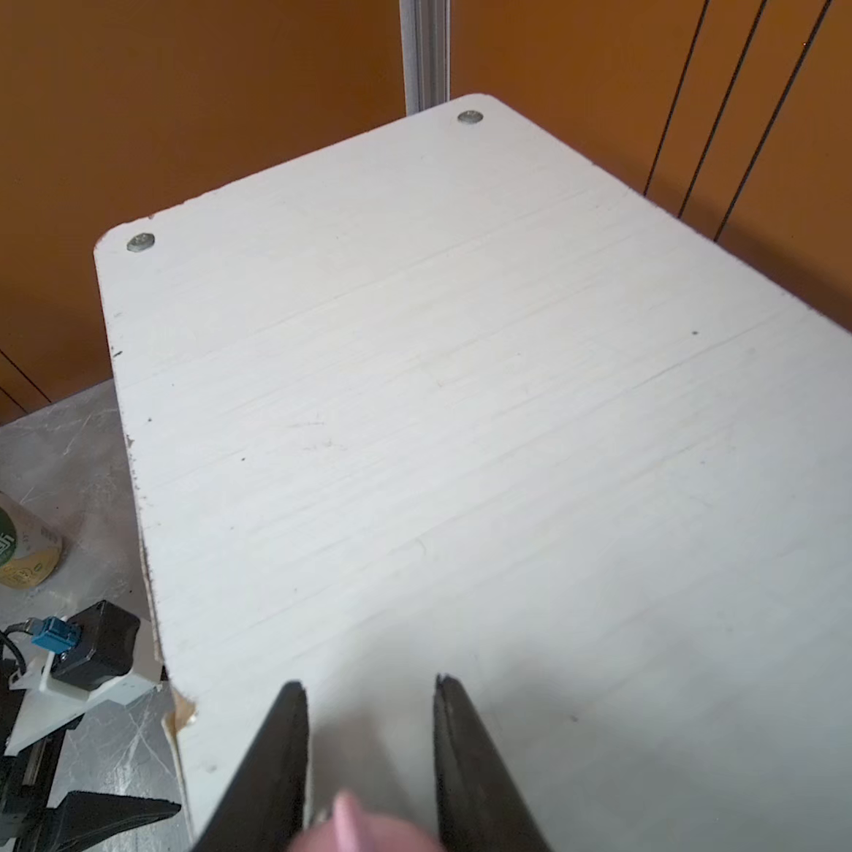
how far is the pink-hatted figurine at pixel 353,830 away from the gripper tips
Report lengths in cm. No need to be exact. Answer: I'd put it at 4 cm.
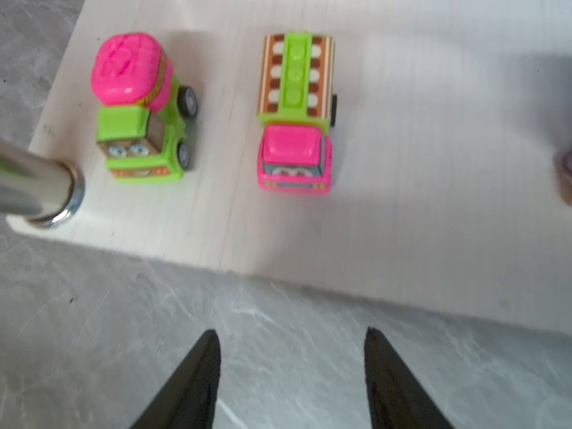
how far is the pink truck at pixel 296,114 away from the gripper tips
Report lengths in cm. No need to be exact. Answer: I'd put it at 7 cm.
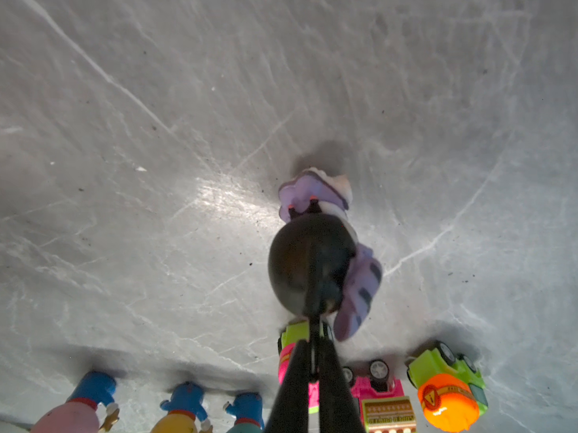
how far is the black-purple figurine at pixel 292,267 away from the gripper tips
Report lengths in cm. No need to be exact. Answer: I'd put it at 3 cm.
